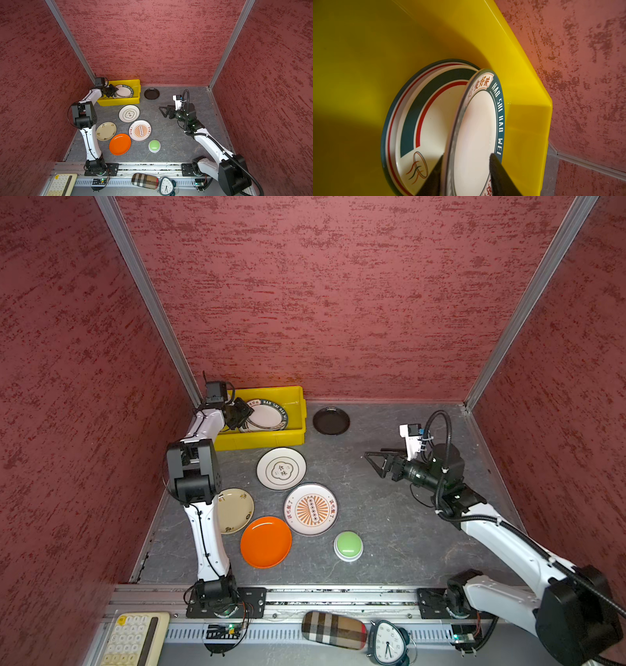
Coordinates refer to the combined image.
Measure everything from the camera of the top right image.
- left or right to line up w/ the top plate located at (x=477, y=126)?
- right
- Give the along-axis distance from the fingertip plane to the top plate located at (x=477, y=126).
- around 4.7 centimeters
